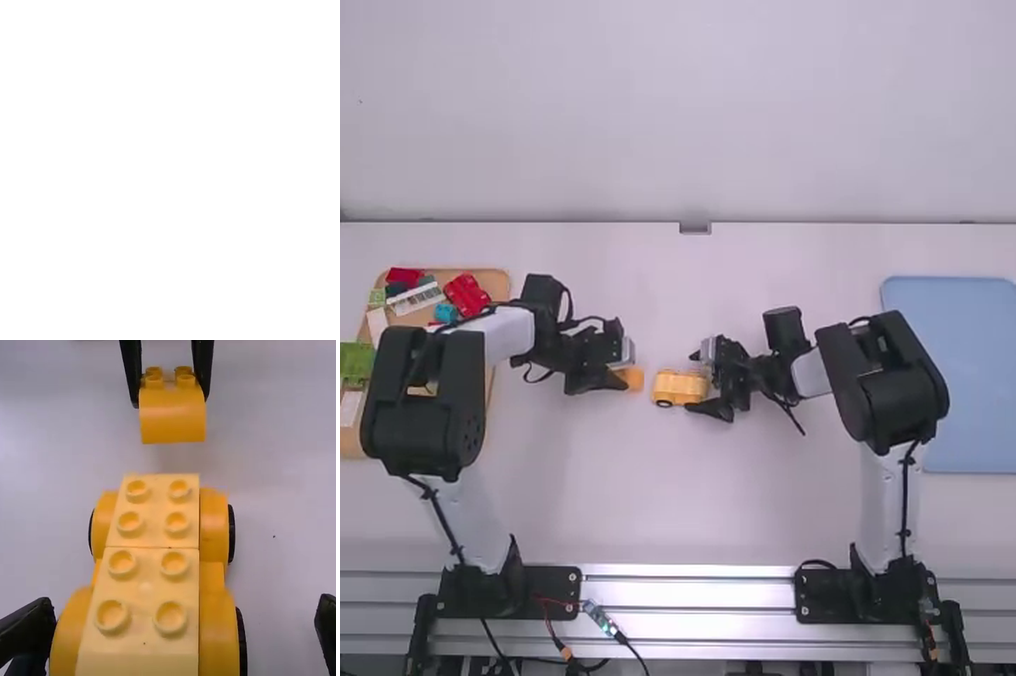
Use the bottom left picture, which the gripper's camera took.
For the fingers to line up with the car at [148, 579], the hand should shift 0.011 metres left.
